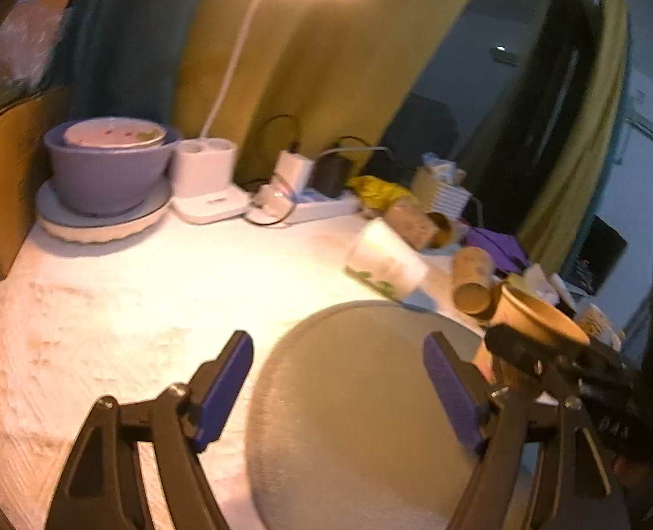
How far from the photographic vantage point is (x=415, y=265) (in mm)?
288

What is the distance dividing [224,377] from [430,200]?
51.7cm

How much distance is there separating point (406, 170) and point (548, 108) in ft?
2.969

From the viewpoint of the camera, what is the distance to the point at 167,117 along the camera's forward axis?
27.1 centimetres

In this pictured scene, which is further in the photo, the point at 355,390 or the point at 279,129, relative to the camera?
the point at 279,129

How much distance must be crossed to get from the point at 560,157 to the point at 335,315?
1.193 meters

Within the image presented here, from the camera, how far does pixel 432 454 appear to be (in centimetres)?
15.6

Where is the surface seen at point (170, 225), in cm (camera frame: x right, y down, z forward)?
(-17.2, -4.3, 26.9)

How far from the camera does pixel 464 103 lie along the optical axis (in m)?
0.835

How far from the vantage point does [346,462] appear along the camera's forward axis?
0.139m

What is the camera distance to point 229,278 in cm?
24.2

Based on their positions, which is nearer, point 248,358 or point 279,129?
point 248,358

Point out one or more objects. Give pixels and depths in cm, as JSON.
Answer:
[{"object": "mat", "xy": [360, 424], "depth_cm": 16.6}]

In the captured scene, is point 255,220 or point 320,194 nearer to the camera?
point 255,220

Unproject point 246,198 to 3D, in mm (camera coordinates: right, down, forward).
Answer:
(-107, -89, 352)

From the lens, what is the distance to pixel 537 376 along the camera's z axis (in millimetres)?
103

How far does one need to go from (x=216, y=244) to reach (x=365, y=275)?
16.8 centimetres

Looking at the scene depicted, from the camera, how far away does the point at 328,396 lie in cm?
17.8
